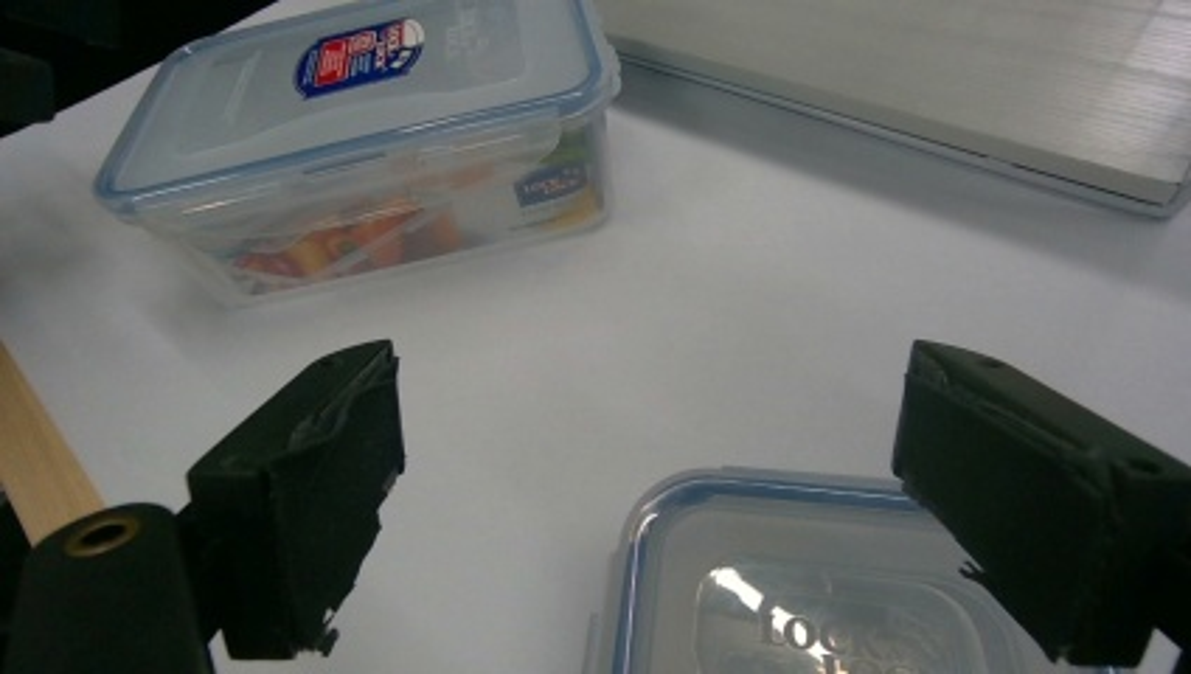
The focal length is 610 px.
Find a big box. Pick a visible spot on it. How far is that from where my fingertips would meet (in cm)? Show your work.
Where the fingertips would meet: pixel (642, 372), depth ≈ 11.2 cm
Big box: pixel (366, 127), depth ≈ 22.0 cm
Forward = object depth - fingertip depth = 22.0 - 11.2 = 10.8 cm
Right of the fingertips ≈ -9.1 cm
Down from the fingertips ≈ -8.2 cm
Total distance = √(forward² + right² + down²) = √(10.8² + (-9.1)² + (-8.2)²) = 16.3 cm
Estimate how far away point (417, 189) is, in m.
0.232
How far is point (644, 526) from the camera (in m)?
0.135
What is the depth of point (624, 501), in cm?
19.2
